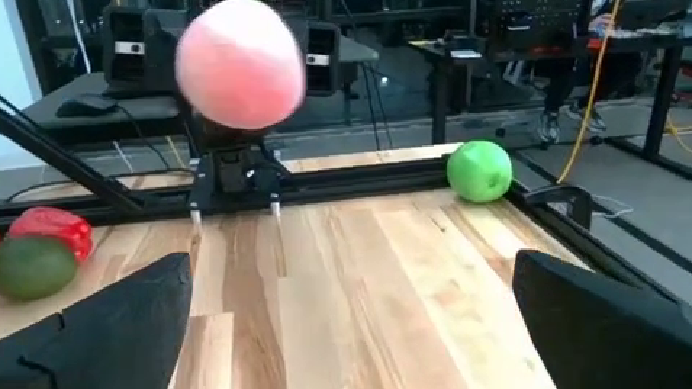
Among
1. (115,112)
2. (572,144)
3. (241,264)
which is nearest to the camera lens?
(241,264)

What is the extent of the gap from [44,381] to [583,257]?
0.539m

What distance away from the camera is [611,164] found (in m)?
2.975

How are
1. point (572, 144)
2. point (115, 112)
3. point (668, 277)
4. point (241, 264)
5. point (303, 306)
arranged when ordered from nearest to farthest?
point (303, 306)
point (241, 264)
point (115, 112)
point (668, 277)
point (572, 144)

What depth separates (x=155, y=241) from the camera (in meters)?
0.570

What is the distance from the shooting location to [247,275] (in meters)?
0.500

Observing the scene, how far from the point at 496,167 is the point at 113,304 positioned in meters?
0.581

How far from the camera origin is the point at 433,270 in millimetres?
497

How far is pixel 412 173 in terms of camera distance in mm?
703

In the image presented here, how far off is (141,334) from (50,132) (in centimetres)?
96.6

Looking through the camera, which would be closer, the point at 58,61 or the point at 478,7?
the point at 58,61

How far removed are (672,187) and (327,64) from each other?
2872 mm

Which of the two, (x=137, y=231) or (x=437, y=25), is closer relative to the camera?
(x=137, y=231)

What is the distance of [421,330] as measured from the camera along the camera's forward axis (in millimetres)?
414

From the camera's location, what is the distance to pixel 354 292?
0.467 meters

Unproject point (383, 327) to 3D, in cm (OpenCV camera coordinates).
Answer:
(3.3, 11.7, 41.9)

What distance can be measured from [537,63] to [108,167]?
7.918ft

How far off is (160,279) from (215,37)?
0.685ft

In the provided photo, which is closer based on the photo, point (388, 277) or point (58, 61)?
point (388, 277)

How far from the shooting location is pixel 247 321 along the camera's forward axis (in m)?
0.431

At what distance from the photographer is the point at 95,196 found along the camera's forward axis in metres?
0.644

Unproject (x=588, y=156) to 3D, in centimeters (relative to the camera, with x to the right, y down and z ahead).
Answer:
(156.2, -25.0, 312.3)

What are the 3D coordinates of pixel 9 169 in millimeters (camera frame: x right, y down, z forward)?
(-2222, -168, 2939)
